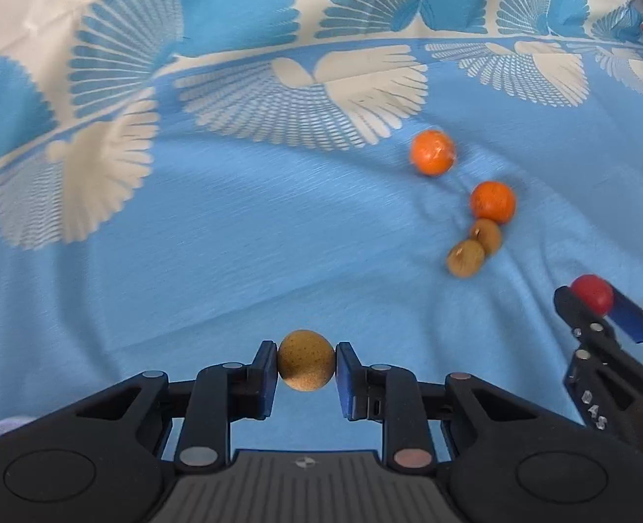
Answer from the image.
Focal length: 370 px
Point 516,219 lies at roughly 0.266 m from the camera.
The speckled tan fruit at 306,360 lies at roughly 0.136 m from the camera.
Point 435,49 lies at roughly 0.370 m from the camera.
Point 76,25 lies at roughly 0.251 m from the camera.
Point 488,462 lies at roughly 0.054 m from the camera.
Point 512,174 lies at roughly 0.281 m from the camera.
